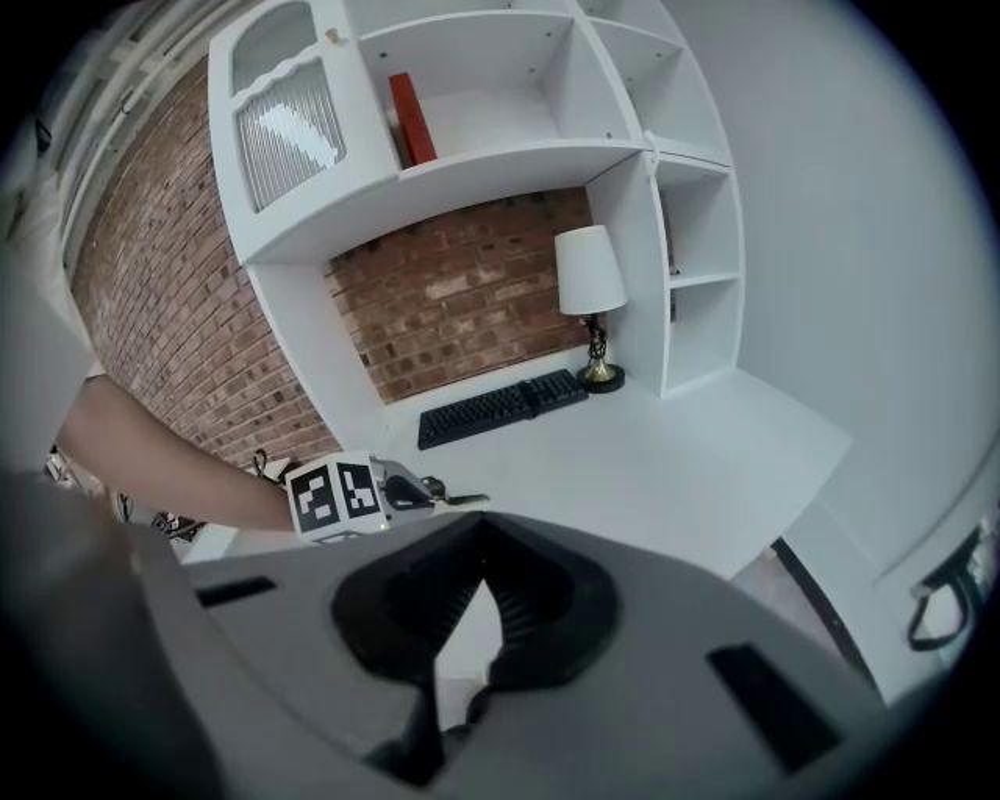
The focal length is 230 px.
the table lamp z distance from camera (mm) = 434
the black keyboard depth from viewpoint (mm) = 581
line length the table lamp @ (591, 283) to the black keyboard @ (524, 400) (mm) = 308
